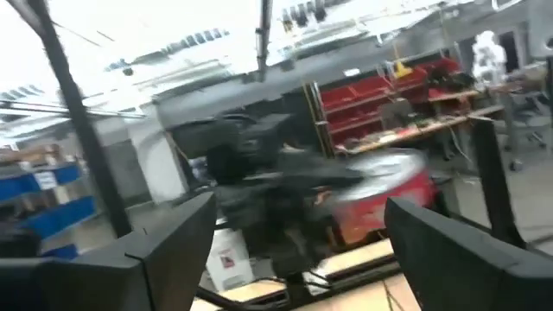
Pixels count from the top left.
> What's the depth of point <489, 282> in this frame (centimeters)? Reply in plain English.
Relative to the camera, point <489, 282> sits at a depth of 6.1 centimeters.
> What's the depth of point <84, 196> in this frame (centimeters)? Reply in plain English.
Relative to the camera, point <84, 196> sits at a depth of 397.2 centimeters.
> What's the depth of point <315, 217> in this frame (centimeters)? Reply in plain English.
Relative to the camera, point <315, 217> sits at a depth of 28.3 centimeters.
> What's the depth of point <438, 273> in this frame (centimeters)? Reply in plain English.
Relative to the camera, point <438, 273> sits at a depth of 7.7 centimeters.
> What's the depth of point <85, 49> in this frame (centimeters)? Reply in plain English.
Relative to the camera, point <85, 49> sits at a depth of 364.1 centimeters.
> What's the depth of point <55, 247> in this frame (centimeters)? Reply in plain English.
Relative to the camera, point <55, 247> sits at a depth of 366.2 centimeters.
